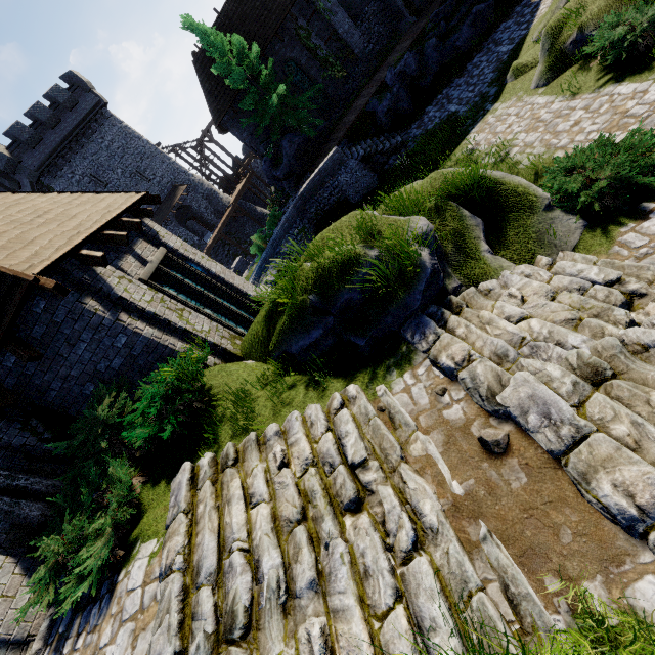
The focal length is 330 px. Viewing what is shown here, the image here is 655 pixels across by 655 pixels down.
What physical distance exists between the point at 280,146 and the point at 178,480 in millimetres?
20940

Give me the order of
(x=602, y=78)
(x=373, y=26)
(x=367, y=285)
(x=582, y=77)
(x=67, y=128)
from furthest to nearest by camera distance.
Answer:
(x=67, y=128) > (x=373, y=26) > (x=582, y=77) > (x=602, y=78) > (x=367, y=285)

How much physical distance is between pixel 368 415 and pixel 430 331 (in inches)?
65.4

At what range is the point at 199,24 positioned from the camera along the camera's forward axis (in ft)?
58.0

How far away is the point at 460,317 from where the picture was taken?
17.2ft

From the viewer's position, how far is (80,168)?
29.9 m

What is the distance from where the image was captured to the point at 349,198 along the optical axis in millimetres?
17359

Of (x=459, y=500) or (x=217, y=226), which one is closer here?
(x=459, y=500)

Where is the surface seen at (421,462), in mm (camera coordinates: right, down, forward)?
(1172, 1684, 4098)

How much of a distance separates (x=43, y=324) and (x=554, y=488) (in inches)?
339

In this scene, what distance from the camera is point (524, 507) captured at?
3143 mm

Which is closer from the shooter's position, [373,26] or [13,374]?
[13,374]

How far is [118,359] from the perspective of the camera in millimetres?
7203

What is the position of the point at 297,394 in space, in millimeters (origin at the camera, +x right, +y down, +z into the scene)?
(-564, 1251, 6113)

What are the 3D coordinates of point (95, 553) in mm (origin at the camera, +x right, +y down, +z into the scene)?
(-3116, 3033, 4402)

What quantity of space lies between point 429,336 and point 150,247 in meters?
8.76

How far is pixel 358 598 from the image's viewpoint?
10.2 feet

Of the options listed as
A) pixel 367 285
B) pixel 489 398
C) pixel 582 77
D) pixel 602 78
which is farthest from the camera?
pixel 582 77

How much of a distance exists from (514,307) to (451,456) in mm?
2592

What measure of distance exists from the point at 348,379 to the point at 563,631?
13.3 ft

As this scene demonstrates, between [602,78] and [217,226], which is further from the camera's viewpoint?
[217,226]

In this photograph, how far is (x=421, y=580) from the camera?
305 centimetres

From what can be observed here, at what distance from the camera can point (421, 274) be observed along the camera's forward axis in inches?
219
